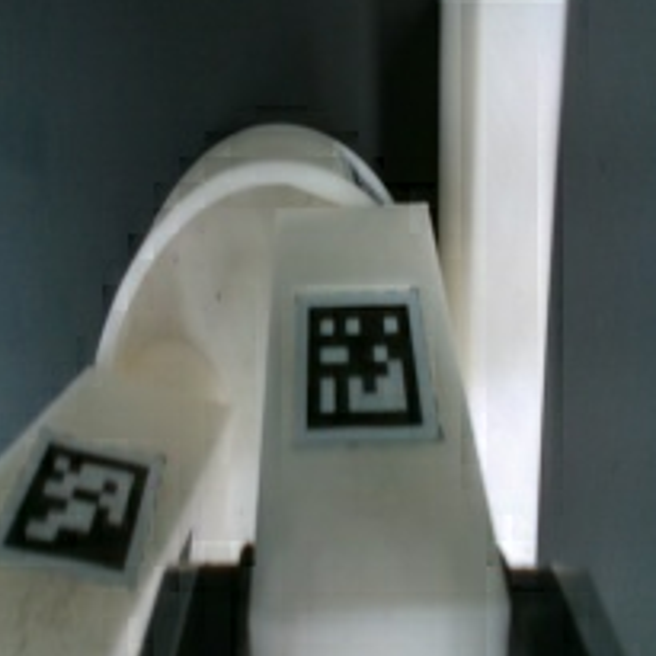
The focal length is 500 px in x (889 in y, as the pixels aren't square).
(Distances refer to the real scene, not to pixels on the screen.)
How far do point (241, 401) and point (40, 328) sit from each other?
0.200 feet

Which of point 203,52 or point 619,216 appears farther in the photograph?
point 619,216

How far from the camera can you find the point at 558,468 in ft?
0.590

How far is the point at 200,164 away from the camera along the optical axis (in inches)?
5.48

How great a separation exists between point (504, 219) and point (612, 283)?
66 millimetres

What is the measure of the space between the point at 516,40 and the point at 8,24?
129mm

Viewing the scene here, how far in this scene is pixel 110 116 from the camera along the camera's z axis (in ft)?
0.465

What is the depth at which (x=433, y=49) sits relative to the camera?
146 millimetres

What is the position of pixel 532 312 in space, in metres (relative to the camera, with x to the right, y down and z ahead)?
(0.053, -0.002, 0.131)

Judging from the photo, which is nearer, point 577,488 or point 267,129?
point 267,129

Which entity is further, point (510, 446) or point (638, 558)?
point (638, 558)

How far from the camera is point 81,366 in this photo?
0.510 ft

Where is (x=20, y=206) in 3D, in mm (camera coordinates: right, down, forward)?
(-86, -19, 145)

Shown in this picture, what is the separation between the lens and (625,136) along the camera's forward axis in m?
0.156

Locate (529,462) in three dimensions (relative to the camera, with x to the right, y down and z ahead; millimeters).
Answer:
(57, 21, 142)

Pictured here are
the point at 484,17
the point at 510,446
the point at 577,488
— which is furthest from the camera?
the point at 577,488

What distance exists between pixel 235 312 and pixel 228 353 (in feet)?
0.034

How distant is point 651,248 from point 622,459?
0.045 meters

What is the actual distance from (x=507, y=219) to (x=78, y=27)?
11.5 centimetres

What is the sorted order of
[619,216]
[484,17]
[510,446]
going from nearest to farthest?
[484,17]
[510,446]
[619,216]

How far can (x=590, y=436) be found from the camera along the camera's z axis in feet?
0.585

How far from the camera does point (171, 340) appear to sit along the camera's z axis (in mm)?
147

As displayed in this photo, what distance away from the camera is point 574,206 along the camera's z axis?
6.28 inches
